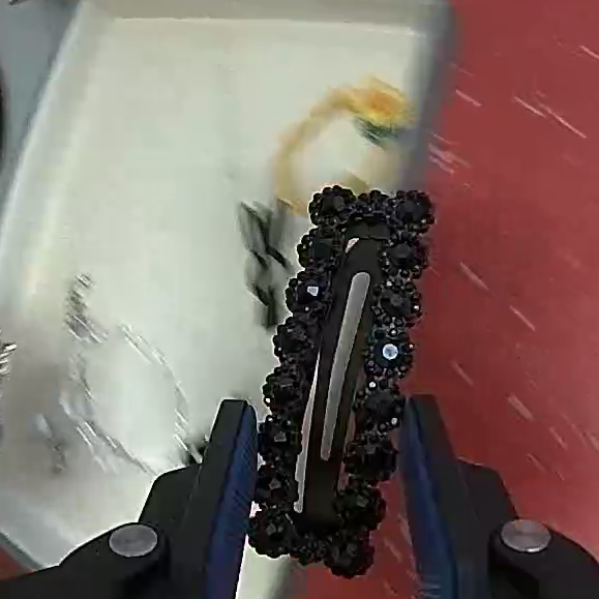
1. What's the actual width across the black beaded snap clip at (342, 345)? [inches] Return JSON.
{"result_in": 1.0}
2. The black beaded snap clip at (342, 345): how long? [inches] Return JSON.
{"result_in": 3.1}
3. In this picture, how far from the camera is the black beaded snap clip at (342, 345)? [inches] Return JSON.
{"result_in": 4.9}
